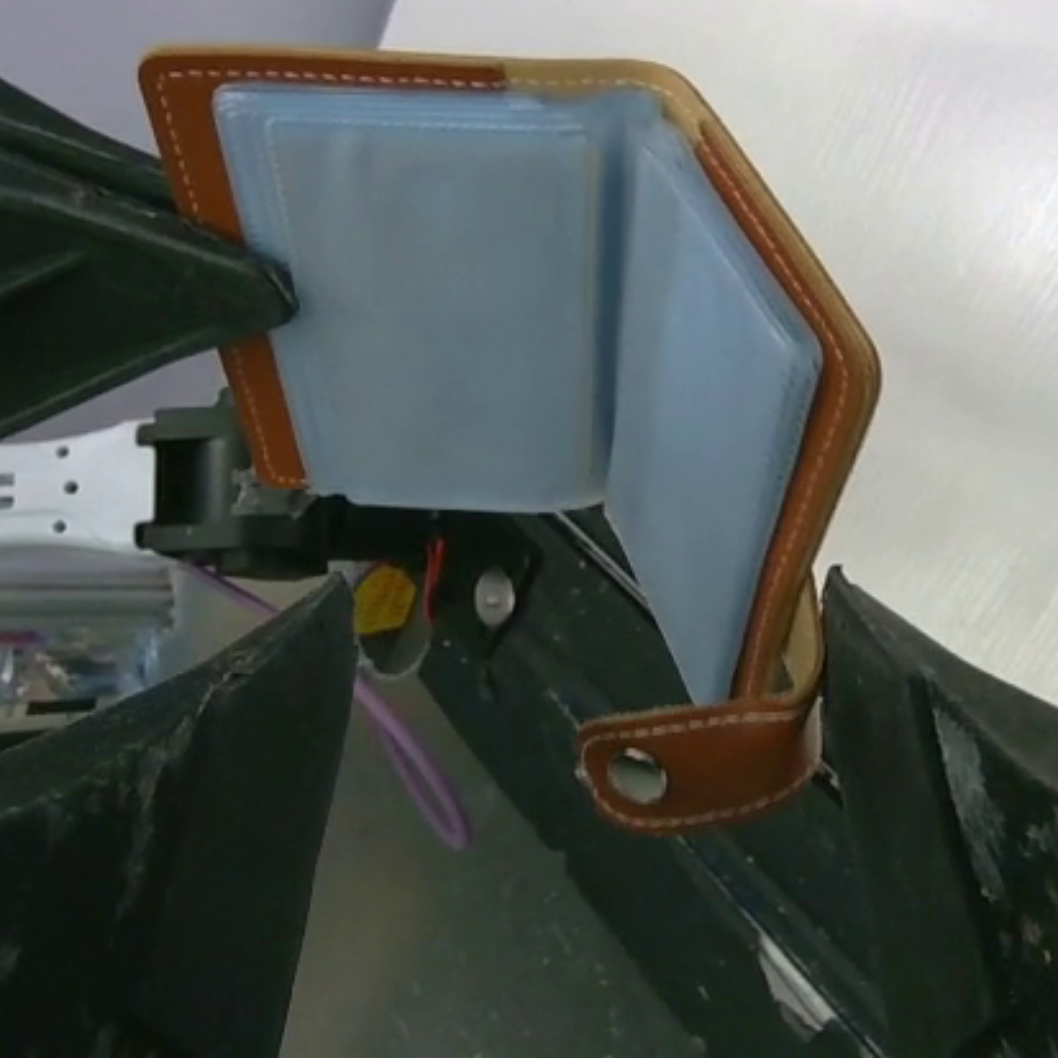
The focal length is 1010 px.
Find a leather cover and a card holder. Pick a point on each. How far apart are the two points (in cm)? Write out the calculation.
Leather cover: pixel (741, 751), depth ≈ 13.8 cm
Card holder: pixel (564, 308), depth ≈ 18.3 cm
Offset across the image ≈ 7.3 cm
Depth offset = 18.3 - 13.8 = 4.5 cm
Distance = √(offset across the image² + depth offset²) = √(7.3² + 4.5²) = 8.6 cm
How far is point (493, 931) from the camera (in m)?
0.496
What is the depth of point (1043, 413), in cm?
32.8
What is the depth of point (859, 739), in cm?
12.3
